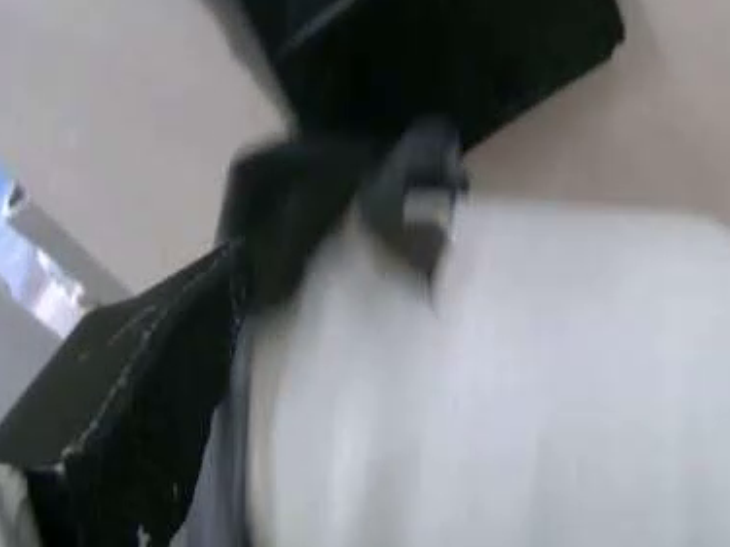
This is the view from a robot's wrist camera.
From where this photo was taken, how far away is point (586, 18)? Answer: 38.6 centimetres
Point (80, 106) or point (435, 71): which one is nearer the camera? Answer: point (435, 71)
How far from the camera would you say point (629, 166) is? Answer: 48.9 centimetres
